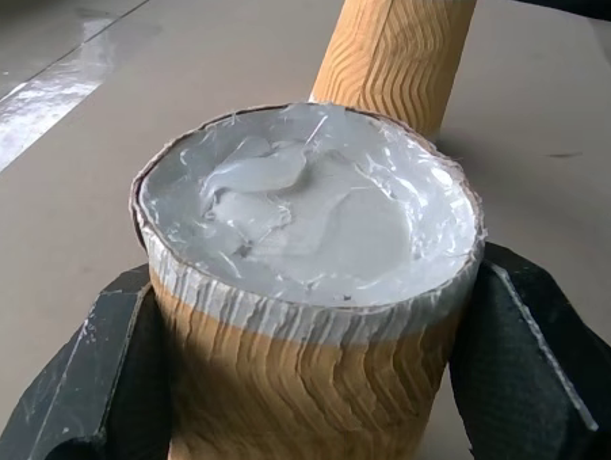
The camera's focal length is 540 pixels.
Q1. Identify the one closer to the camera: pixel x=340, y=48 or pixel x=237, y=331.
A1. The nearer one is pixel x=237, y=331.

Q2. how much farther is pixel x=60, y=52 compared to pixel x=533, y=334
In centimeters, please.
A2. Around 23.2 centimetres deeper.

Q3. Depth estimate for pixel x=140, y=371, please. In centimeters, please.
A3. 7.1 centimetres.

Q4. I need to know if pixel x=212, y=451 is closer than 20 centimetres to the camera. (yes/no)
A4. Yes

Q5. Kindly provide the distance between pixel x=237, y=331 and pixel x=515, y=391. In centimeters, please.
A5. ~3.7 centimetres

